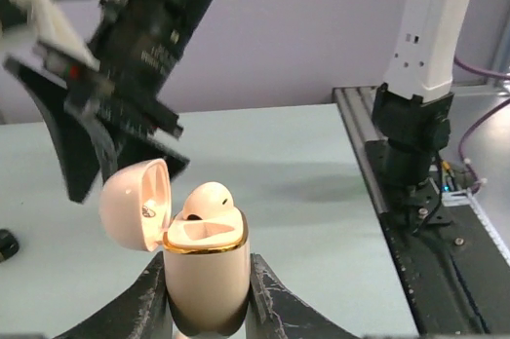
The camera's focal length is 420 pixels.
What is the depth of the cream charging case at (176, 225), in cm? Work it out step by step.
Actual size ~ 5.0 cm
Endpoints: (131, 165), (244, 315)
Size in the image = sqrt((244 - 131)**2 + (315 - 165)**2) = 188 px
Depth = focal length * actual size / size in the image = 420 * 5.0 / 188 = 11.2 cm
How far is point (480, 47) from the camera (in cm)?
77.7
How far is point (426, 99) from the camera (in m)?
0.48
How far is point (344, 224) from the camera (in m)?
0.55
